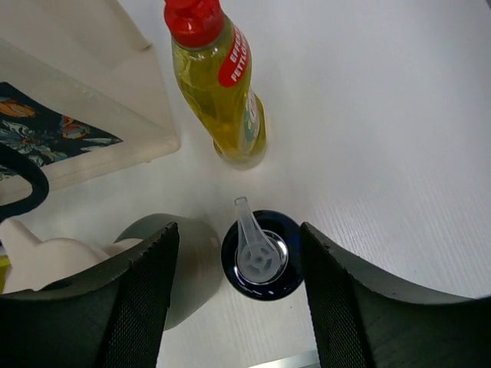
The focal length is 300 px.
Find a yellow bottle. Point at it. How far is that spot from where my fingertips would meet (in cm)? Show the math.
Where the fingertips would meet: pixel (237, 227), depth ≈ 14.9 cm
Yellow bottle: pixel (210, 49), depth ≈ 16.2 cm
Forward = object depth - fingertip depth = 16.2 - 14.9 = 1.3 cm
Right of the fingertips ≈ -1.5 cm
Down from the fingertips ≈ -9.4 cm
Total distance = sqrt(forward^2 + right^2 + down^2) = sqrt(1.3^2 + (-1.5)^2 + (-9.4)^2) = 9.6 cm
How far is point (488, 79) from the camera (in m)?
0.31
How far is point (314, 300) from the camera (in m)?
0.12
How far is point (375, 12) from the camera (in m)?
0.34
